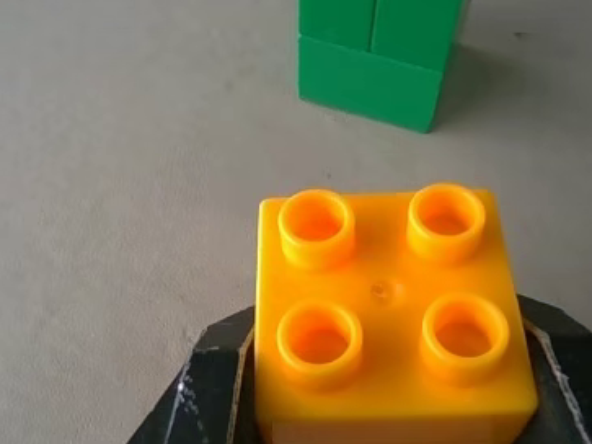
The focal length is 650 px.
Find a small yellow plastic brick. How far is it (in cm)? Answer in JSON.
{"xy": [388, 341], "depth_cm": 7.8}
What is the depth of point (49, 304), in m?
0.118
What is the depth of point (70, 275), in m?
0.121
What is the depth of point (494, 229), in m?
0.085
